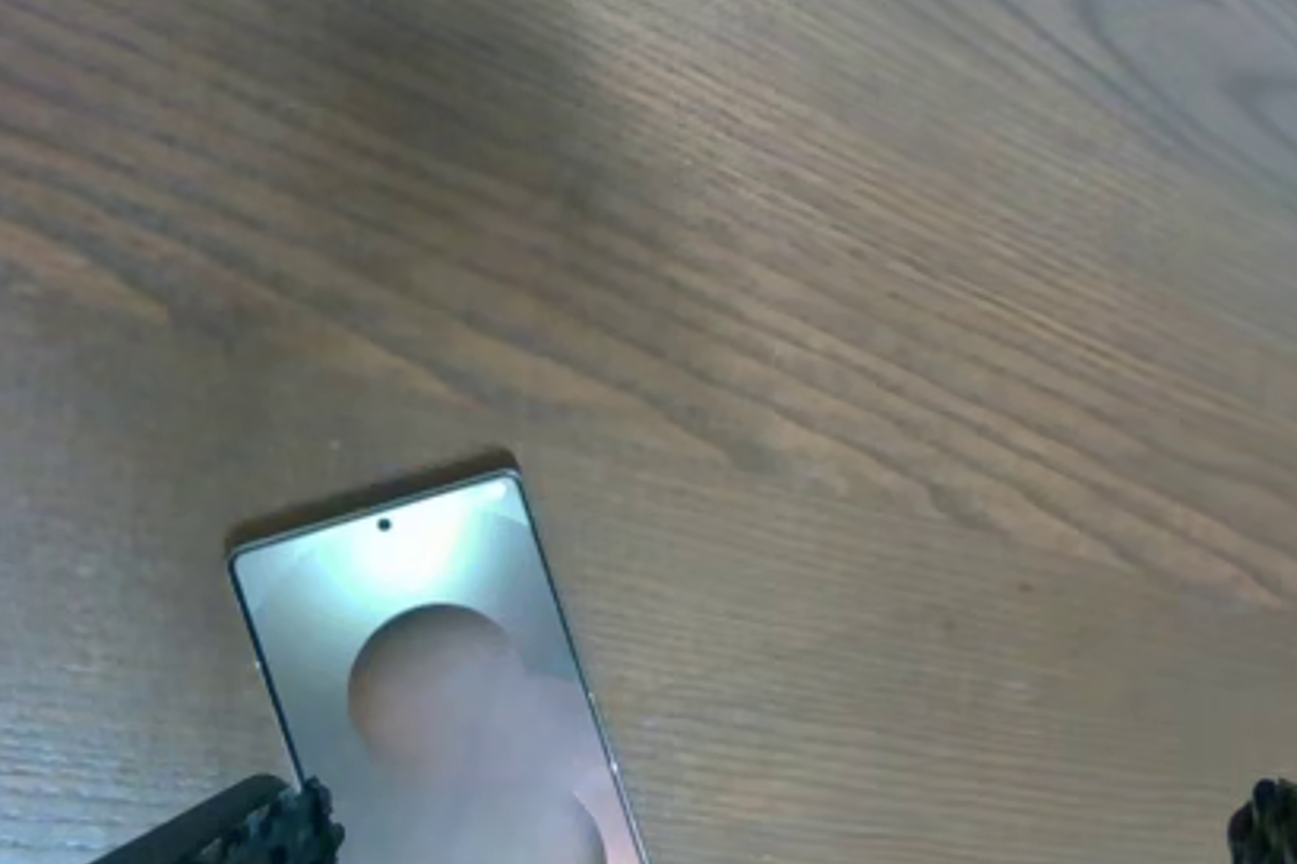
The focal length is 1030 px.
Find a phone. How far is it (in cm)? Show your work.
Pixel: (400, 596)
Edge pixels: (345, 823), (603, 737)
Span in pixels = √((603 - 345)² + (823 - 737)²) = 272 px
True span ≈ 6.9 cm
Distance from the camera = focal length · true span / span in pixels = 1030 · 6.9 / 272 = 26.1 cm
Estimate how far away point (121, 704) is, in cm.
24.5
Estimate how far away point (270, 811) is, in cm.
8.8
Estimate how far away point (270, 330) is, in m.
0.27
